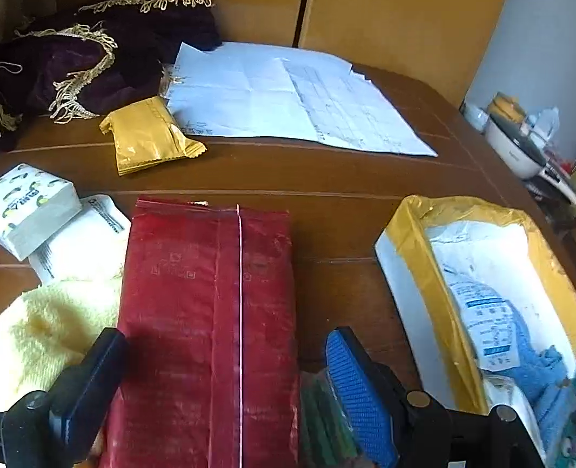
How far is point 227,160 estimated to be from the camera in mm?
261

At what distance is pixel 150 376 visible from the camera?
106 mm

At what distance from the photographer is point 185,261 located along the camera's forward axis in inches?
5.57

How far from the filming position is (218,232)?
15.7 cm

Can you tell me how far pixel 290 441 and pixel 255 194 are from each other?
175mm

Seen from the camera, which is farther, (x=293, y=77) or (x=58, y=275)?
(x=293, y=77)

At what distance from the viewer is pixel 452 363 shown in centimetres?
14.4

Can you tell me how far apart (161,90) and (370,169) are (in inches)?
9.14

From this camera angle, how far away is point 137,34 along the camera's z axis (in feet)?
0.983

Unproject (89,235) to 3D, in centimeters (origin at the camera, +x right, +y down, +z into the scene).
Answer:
(-11.5, 0.0, 17.0)

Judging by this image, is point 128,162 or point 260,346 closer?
point 260,346

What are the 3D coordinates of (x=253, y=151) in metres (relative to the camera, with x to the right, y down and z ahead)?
(-0.028, -0.070, 0.276)

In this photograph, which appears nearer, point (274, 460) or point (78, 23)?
point (274, 460)

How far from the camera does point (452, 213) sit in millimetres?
226

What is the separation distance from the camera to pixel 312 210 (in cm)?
24.5

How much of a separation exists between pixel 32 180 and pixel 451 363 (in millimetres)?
262

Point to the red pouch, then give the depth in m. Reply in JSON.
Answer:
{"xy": [211, 366], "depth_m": 0.116}

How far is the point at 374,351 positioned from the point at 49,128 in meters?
0.327
